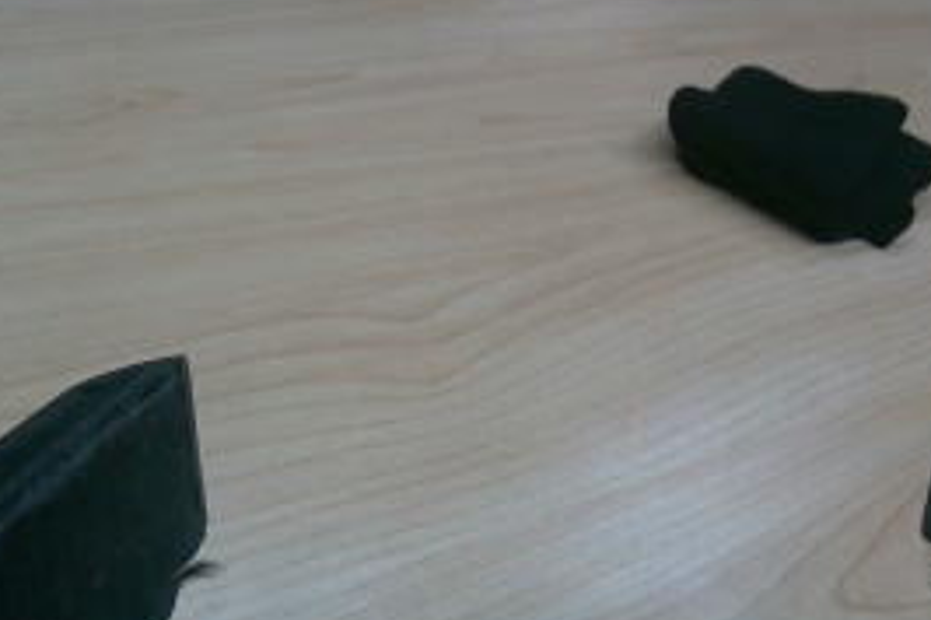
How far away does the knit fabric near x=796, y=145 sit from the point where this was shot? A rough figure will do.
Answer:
approx. 26 cm
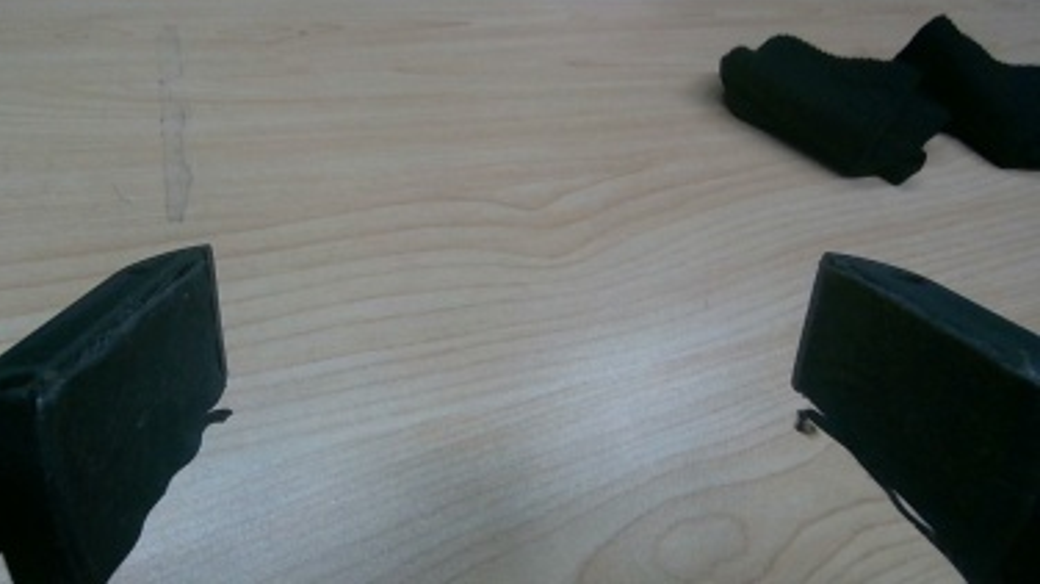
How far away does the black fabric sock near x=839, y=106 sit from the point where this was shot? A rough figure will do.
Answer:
approx. 26 cm
